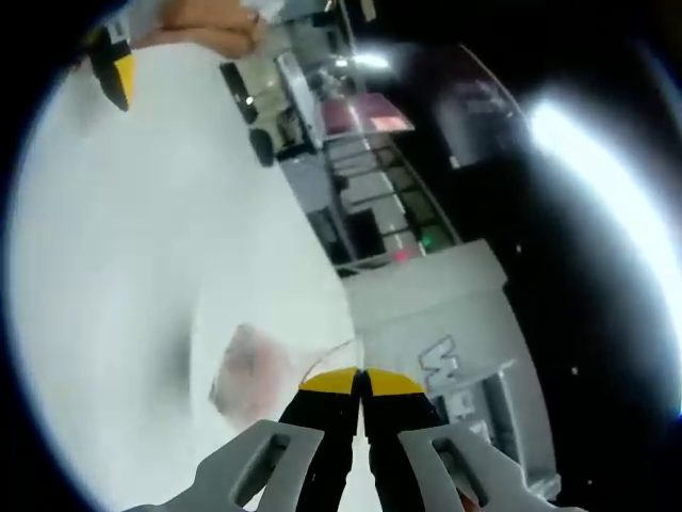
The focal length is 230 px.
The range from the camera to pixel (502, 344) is 8 feet.
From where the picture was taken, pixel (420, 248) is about 12 feet away.
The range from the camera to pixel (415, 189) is 14 feet.
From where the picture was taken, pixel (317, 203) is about 7 feet away.
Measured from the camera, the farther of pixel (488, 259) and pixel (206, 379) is pixel (488, 259).
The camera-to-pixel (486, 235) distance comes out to 10 feet.
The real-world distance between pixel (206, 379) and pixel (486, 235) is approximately 12 feet.
